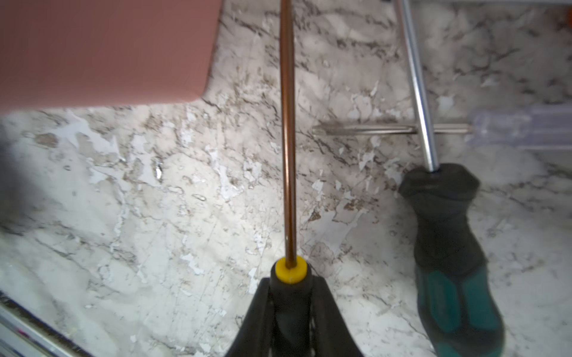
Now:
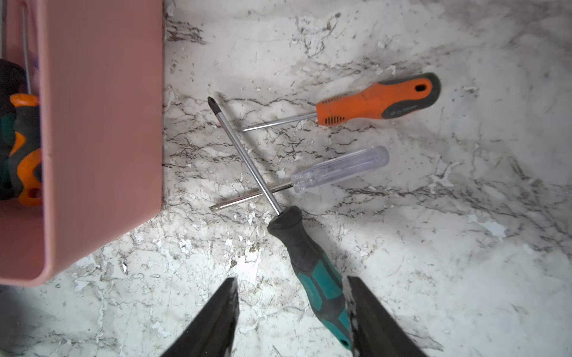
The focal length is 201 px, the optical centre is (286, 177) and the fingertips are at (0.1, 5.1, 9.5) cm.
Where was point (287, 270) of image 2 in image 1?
[389, 250]
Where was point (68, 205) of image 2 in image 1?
out of view
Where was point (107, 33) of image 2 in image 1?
out of view
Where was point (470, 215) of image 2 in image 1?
out of view
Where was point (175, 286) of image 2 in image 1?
[224, 219]
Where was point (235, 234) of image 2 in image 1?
[332, 177]
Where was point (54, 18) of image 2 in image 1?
out of view
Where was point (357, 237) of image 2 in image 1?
[522, 241]
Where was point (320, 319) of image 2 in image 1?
[435, 338]
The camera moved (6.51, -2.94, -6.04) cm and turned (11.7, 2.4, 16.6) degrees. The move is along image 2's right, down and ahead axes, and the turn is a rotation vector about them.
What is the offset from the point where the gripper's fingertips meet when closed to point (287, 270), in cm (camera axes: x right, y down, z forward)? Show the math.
Same point in image 1: (389, 250)
Lens distortion: small
With the camera's turn undone = (389, 250) rotated by (-11.7, -2.4, -16.6) degrees = (410, 263)
Disparity in x = 410 − 287 = 123 px
Pixels from centre = 410 − 286 = 124 px
Depth = (focal length × move right − pixels from centre × move ahead) ÷ disparity = (201 × 6.51 − 124 × (-6.04)) ÷ 123 = (1308.51 − (-748.96)) ÷ 123 = 2057.47 ÷ 123 = 16.7 cm
Right of the camera ≈ 0.1 cm
Down from the camera ≈ 7.2 cm
Offset = (right, down, depth) − fingertips = (0.1, 7.2, 16.7) − (0.1, 5.1, 9.5) = (0.0, 2.1, 7.2) cm
Between the fingers? no
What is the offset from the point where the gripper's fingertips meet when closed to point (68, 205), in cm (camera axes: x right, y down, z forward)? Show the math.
Same point in image 1: out of view, so can't triangulate
Depth ≈ 9.3 cm
Right of the camera = (x − centre x) × depth ÷ focal length = (68 − 286) × 9.3 ÷ 201 = -10.1 cm
Down from the camera = (y − centre y) × depth ÷ focal length = (205 − 177) × 9.3 ÷ 201 = 1.3 cm
Offset = (right, down, depth) − fingertips = (-10.1, 1.3, 9.3) − (0.1, 5.1, 9.5) = (-10.2, -3.8, -0.2) cm
Between the fingers? no
